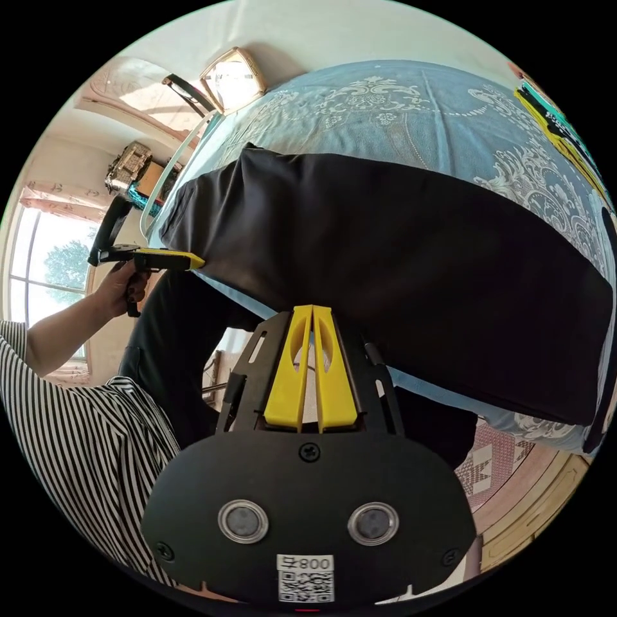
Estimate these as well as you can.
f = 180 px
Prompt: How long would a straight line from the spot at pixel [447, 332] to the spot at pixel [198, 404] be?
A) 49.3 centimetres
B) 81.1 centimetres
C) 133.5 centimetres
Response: A

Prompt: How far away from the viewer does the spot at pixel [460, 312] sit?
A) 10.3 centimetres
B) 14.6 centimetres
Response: B

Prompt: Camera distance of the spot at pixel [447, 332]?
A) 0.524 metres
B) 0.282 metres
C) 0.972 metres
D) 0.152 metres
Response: D

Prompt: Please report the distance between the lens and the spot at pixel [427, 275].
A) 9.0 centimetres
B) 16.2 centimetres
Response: B

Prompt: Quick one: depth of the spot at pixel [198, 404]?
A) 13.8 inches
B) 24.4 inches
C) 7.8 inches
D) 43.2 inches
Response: A

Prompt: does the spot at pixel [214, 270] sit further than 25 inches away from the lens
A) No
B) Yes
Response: A

